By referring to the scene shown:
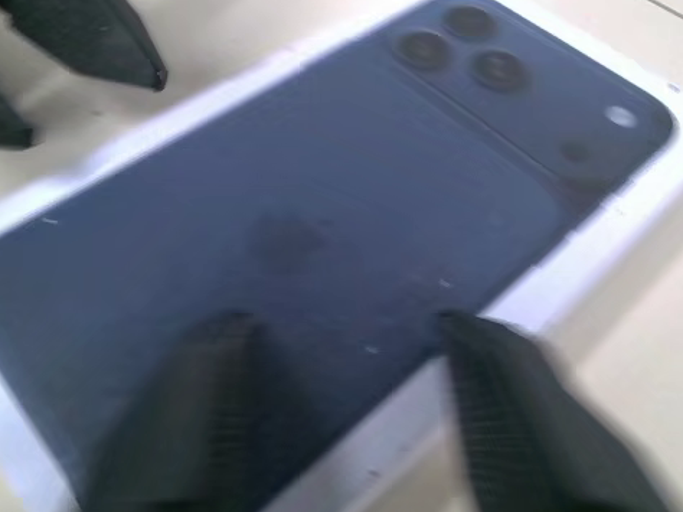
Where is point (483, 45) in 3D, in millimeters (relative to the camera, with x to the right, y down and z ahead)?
(39, -58, 163)

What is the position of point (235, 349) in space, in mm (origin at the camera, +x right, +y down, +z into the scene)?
(-15, 13, 80)

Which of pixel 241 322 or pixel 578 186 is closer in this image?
pixel 241 322

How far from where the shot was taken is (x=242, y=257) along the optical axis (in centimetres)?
10.7

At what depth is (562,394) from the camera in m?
0.072

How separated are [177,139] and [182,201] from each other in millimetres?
17

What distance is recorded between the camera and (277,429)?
0.303 feet

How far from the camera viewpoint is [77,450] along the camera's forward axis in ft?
0.270

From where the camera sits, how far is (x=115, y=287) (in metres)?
0.099

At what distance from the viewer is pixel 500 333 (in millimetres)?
83

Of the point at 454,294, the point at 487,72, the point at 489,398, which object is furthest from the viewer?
the point at 487,72

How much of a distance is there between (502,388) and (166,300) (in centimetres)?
5.8

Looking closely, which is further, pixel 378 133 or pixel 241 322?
pixel 378 133

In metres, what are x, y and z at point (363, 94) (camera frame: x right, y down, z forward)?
(0.005, -0.038, 0.138)

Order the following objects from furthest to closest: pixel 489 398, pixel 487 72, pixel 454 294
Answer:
pixel 487 72, pixel 454 294, pixel 489 398

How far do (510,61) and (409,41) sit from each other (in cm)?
2.8

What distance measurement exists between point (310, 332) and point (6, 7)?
0.396ft

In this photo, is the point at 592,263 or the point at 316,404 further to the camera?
the point at 592,263

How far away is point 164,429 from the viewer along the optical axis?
0.062m

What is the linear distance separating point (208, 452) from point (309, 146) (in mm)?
81

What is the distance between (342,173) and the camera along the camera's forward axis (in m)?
0.123

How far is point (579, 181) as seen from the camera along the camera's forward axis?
0.458ft

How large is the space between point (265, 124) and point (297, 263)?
39mm
